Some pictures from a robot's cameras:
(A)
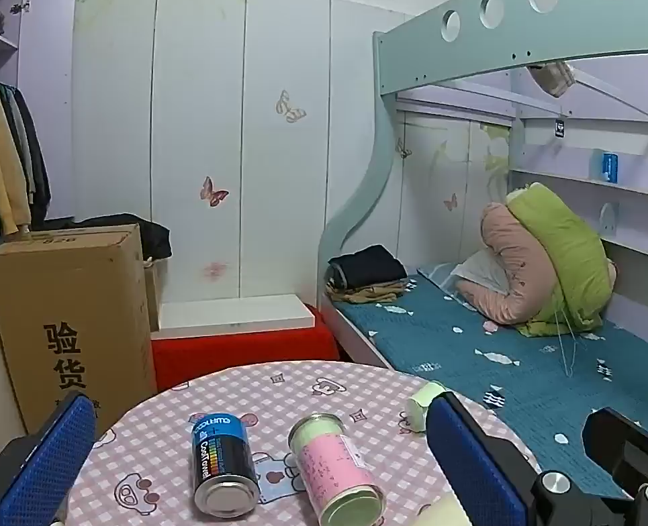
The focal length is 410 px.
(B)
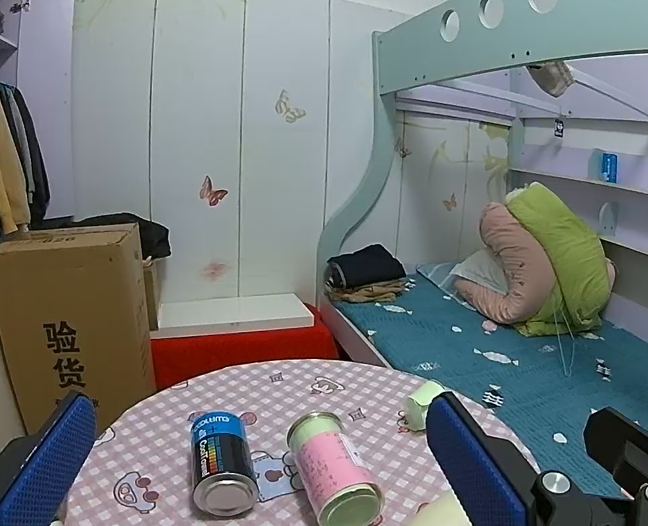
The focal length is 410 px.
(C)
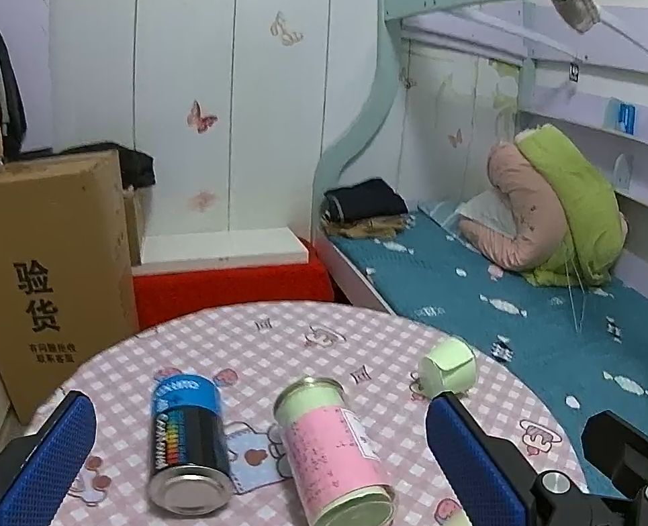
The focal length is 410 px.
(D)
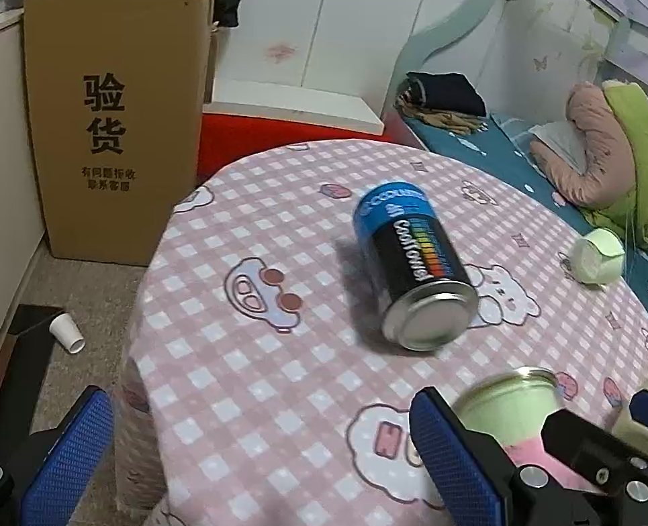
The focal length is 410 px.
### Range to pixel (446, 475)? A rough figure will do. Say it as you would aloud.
Nine centimetres

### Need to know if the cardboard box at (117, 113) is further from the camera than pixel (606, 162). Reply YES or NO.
NO

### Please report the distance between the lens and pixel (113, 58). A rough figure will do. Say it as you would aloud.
Seventy-eight centimetres

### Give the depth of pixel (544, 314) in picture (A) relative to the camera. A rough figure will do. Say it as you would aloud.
One hundred fifty centimetres

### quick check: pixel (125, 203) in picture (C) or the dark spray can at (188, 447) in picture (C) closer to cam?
The dark spray can at (188, 447) in picture (C)

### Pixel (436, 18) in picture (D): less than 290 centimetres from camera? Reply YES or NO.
YES

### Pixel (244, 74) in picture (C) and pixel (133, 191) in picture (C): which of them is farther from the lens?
Pixel (244, 74) in picture (C)

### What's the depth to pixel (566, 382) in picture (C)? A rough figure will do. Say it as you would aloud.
Ninety-one centimetres

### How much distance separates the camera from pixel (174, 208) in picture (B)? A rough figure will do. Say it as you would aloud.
One hundred seventy-four centimetres

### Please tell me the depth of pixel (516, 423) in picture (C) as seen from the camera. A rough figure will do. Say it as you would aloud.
Forty centimetres

